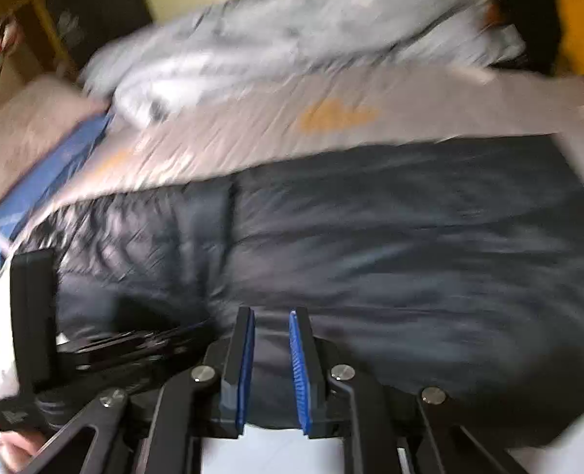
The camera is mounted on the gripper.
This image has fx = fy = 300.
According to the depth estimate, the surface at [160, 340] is 0.18 m from the camera.
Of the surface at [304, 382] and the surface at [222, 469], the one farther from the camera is the surface at [222, 469].
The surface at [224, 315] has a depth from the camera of 0.21 m.
